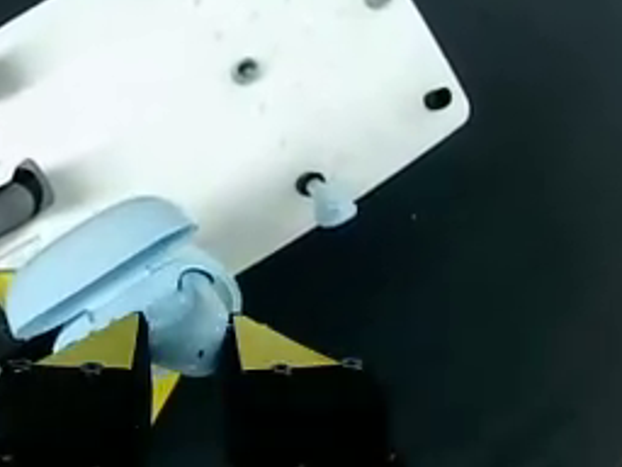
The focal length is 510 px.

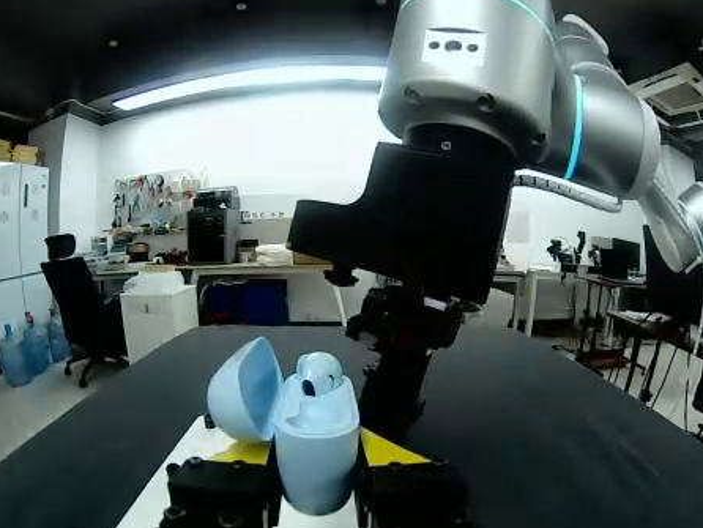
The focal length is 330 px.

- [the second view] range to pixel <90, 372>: 189.8 cm
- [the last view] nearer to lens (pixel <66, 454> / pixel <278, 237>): pixel <66, 454>
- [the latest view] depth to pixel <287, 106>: 298.8 cm
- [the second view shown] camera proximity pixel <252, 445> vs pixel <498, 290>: pixel <252, 445>
